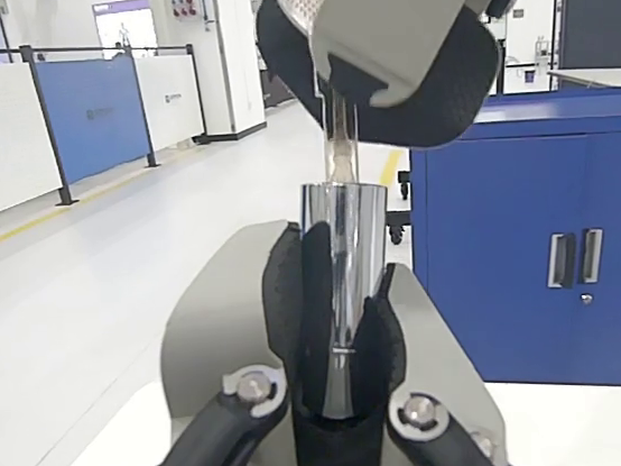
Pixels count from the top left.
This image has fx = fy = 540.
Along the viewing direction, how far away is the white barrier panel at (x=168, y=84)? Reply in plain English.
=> Along the camera's viewing axis, the white barrier panel at (x=168, y=84) is 563.3 cm out.
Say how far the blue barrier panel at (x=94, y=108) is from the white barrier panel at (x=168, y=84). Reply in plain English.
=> Going straight from the blue barrier panel at (x=94, y=108) to the white barrier panel at (x=168, y=84) covers 128.9 cm.
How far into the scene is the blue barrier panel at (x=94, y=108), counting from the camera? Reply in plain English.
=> In camera coordinates, the blue barrier panel at (x=94, y=108) has a depth of 452.5 cm.
